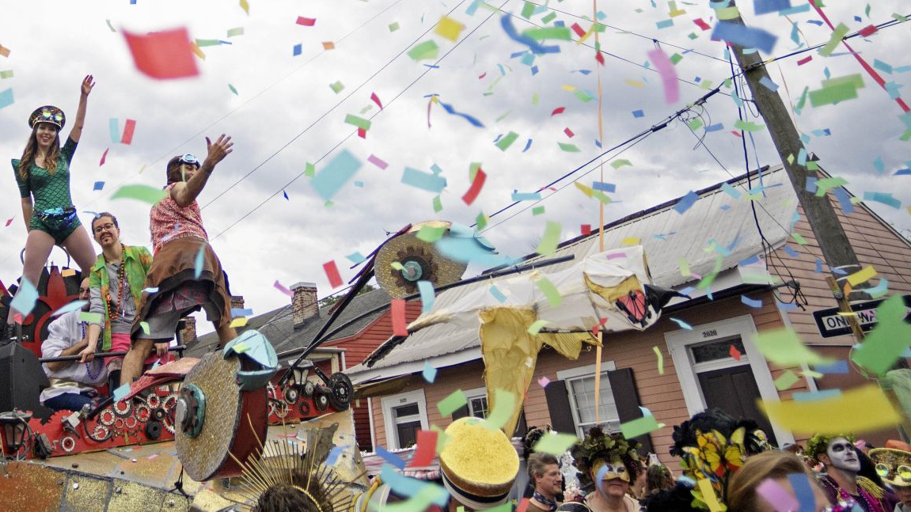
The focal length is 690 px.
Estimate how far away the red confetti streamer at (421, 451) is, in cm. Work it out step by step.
Edge pixels: (430, 430), (419, 467)
True size ≈ 19.1 cm
Apparent size = √((430 - 419)² + (467 - 430)²) = 39 px
Distance = focal length × true size / apparent size = 690 × 19.1 / 39 = 337.9 cm
